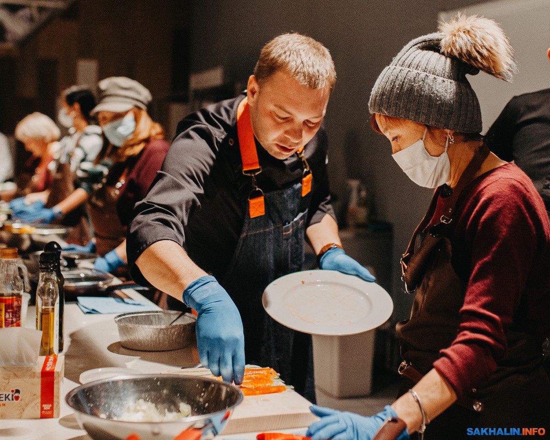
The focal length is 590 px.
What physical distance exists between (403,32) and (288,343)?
247 centimetres

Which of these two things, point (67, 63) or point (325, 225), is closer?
point (325, 225)

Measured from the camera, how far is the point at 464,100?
4.24ft

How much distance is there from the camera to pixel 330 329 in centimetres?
153

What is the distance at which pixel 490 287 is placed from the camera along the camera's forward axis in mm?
1114

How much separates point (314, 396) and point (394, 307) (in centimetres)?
181

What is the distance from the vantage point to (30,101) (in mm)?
7738

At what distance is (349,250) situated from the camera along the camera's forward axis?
3.89m

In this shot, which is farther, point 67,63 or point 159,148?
point 67,63

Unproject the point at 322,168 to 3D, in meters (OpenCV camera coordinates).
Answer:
(0.18, -0.20, 2.22)

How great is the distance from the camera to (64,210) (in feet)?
14.3

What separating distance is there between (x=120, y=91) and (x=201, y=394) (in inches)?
98.0

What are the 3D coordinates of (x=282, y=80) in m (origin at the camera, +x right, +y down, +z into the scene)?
(0.02, -0.41, 1.72)

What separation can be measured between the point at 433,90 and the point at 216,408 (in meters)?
0.81

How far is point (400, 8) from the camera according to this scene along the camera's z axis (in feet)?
12.3

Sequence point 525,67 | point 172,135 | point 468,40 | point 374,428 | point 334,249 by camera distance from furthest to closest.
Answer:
1. point 172,135
2. point 525,67
3. point 334,249
4. point 468,40
5. point 374,428

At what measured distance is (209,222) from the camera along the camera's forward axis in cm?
189

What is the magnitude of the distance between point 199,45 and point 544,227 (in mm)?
7159

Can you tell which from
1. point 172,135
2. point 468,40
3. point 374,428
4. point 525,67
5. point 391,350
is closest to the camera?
point 374,428

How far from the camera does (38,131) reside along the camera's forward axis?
5938 millimetres

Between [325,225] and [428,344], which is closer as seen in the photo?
[428,344]

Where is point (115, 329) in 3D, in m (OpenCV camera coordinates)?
(-0.50, 0.34, 1.85)

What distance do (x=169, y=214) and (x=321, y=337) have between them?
7.82 ft
